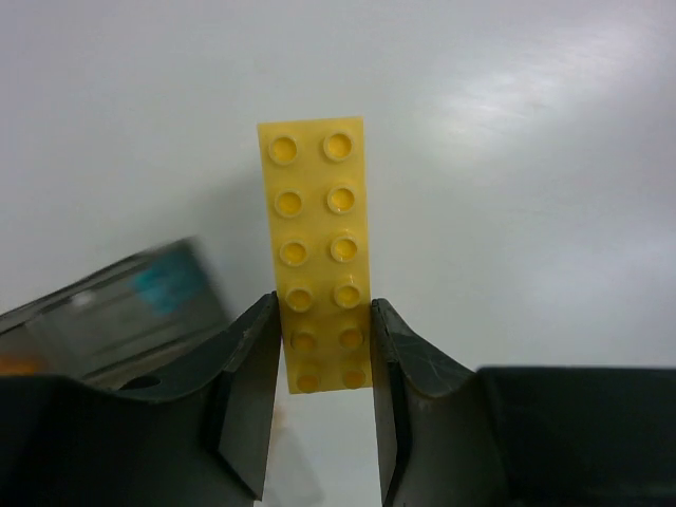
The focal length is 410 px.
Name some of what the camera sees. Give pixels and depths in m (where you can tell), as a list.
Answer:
- clear container [117, 305]
- teal brick [170, 279]: 0.277 m
- long yellow plate [317, 254]: 0.131 m

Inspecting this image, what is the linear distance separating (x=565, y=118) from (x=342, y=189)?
0.592 feet

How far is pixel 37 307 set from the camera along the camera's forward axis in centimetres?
30.4

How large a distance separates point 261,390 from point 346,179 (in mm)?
66

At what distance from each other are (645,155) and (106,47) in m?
0.33

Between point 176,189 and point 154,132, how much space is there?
0.04 metres

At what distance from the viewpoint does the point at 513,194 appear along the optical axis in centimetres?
25.1

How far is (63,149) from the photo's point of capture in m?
0.27

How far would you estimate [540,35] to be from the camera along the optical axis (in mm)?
227

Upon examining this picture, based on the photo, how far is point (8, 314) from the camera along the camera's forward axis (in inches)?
11.82

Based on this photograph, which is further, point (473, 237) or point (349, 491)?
point (349, 491)

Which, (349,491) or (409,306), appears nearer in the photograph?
(409,306)

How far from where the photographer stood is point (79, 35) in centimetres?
25.3

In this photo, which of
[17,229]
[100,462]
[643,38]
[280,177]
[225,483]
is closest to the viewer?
[100,462]

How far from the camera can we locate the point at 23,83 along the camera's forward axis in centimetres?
26.5

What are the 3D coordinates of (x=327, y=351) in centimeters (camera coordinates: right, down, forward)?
(-0.4, 3.1, 14.1)

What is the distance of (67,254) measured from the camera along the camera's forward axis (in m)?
0.29

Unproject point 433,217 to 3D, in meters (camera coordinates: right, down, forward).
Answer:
(0.058, -0.026, 0.260)
